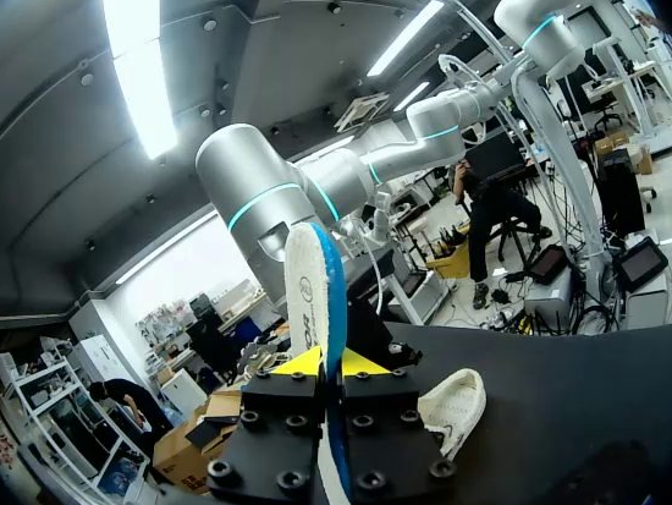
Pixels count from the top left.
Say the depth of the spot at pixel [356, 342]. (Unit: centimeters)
24.1

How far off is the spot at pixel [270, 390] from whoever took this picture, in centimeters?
7.4

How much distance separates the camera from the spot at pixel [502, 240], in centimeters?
200.0

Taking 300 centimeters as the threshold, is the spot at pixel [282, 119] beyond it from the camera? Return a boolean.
True

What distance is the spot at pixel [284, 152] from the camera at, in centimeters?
481.4

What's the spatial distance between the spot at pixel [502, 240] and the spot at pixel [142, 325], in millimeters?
5588

